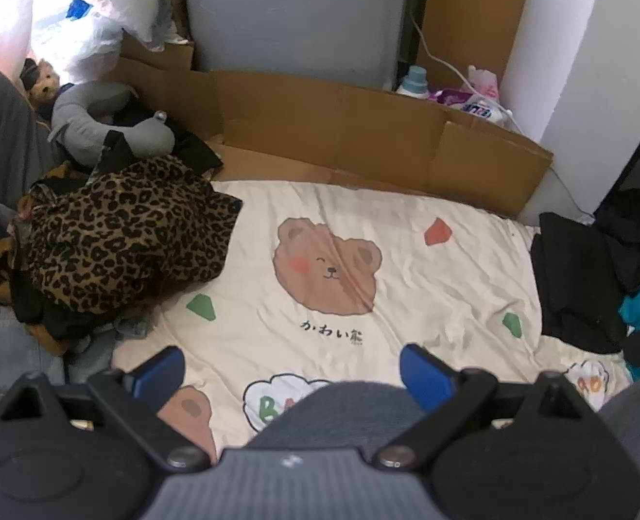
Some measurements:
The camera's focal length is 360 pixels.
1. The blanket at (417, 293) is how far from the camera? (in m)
0.613m
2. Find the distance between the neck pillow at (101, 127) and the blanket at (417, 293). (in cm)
67.3cm
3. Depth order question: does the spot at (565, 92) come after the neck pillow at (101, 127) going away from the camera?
no
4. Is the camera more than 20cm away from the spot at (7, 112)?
yes
